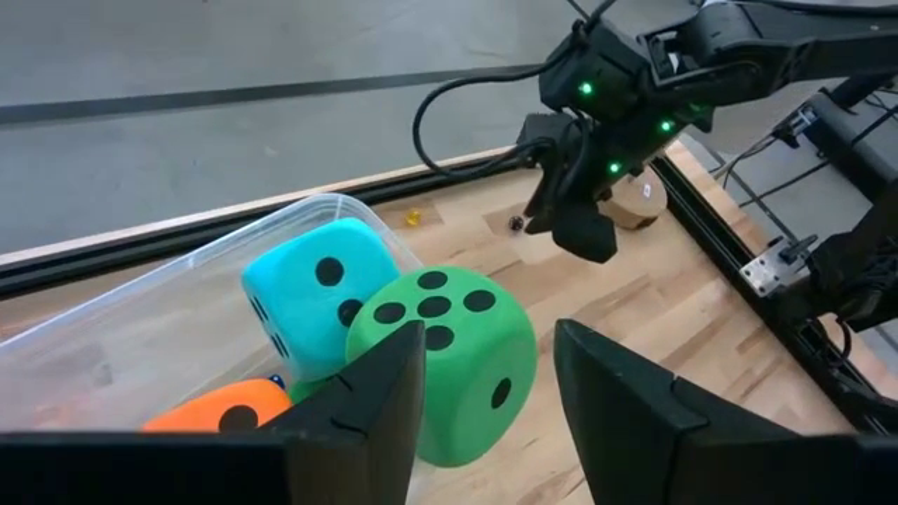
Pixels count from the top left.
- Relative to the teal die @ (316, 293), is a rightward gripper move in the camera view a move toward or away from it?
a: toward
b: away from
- b: away from
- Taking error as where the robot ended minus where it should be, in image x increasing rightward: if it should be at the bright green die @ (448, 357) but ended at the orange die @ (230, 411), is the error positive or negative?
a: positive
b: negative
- b: negative
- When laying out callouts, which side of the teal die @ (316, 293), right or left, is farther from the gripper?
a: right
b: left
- b: left
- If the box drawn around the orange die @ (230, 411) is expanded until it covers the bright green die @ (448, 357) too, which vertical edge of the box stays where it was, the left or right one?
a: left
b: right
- a: left
